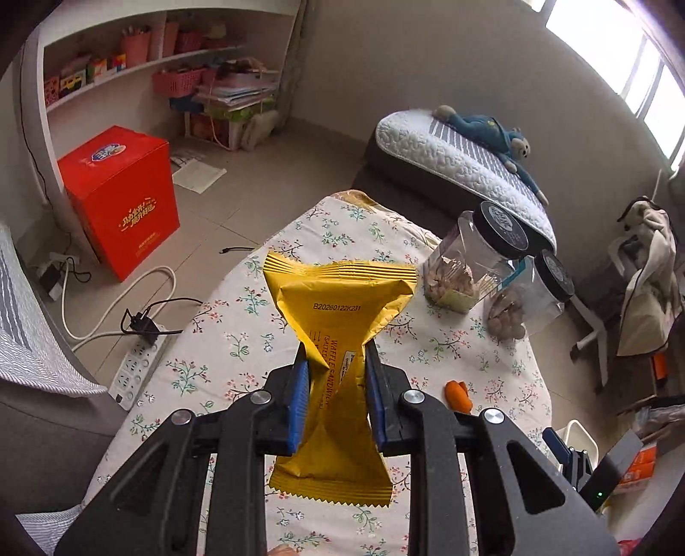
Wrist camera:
1. The yellow snack wrapper seen at (343, 308) further away than point (399, 140)?
No
2. What's the depth of point (242, 165) in this frame in meters?
0.913
3. Length of the straight line joining the yellow snack wrapper seen at (343, 308) and point (471, 443) in meters?
0.076
4. Point (158, 329) to point (242, 165), how far in meters?
0.707
5. What's farther from the viewpoint: point (478, 141) or point (420, 373)?
point (478, 141)
6. Depth of point (158, 329) from the viewer in meters?
0.490
7. I need to know which is nearer the camera, point (471, 443) or point (418, 149).
point (471, 443)
